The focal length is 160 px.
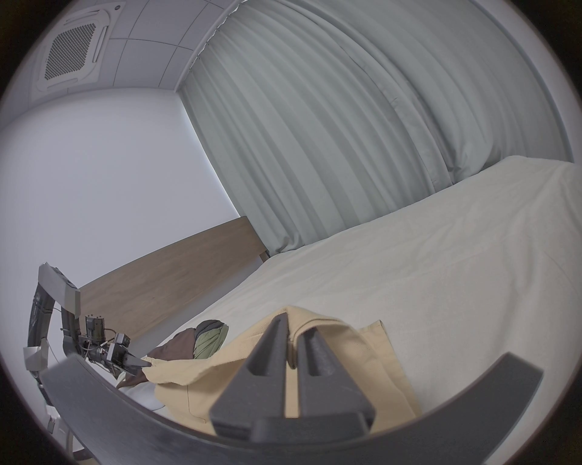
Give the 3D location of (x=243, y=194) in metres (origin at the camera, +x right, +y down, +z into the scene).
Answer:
(-0.414, -0.346, 1.352)

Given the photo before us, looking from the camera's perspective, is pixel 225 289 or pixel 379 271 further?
pixel 225 289

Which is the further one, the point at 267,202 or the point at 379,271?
the point at 267,202

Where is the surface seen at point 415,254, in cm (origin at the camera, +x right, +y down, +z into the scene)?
(34.0, 5.9, 35.7)

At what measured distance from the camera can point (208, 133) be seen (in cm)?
130.2

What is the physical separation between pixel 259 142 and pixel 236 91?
580 mm

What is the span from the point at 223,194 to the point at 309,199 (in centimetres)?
87.2

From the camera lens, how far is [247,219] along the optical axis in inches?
57.41

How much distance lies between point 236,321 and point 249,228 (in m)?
0.988

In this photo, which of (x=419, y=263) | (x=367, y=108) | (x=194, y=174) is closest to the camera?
(x=419, y=263)

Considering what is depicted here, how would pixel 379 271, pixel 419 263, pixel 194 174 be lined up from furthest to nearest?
pixel 194 174 > pixel 379 271 > pixel 419 263

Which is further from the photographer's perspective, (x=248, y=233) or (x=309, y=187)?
(x=248, y=233)

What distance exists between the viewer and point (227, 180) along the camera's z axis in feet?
4.451

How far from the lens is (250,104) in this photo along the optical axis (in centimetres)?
100.6

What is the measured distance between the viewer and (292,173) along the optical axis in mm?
1124

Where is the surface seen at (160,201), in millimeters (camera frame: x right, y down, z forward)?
(-1002, -245, 985)

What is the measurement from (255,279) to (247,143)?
106.5cm

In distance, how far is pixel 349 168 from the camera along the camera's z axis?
0.908m

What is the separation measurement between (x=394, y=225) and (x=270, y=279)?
0.691 meters

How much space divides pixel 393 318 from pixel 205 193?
1.534 m

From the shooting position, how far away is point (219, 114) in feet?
3.947

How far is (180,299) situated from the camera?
0.809 m

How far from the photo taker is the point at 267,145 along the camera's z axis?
1137 mm
